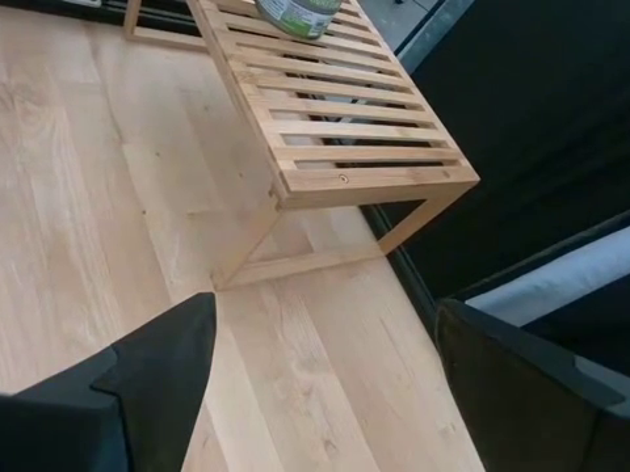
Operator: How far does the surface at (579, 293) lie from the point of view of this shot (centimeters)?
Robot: 112.7cm, roughly.
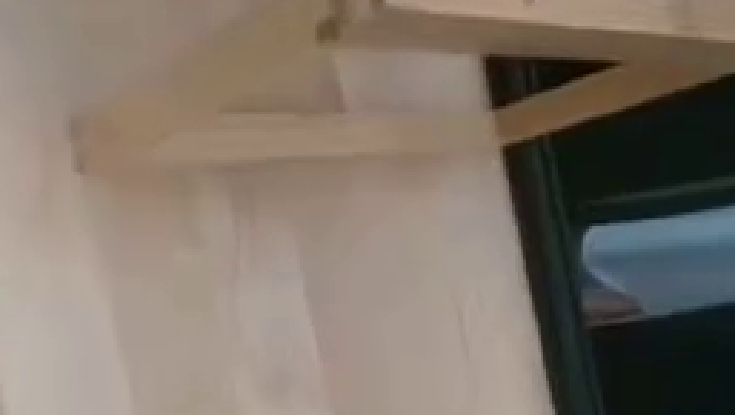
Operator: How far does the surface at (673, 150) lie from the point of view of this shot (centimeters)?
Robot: 138.6cm, roughly.
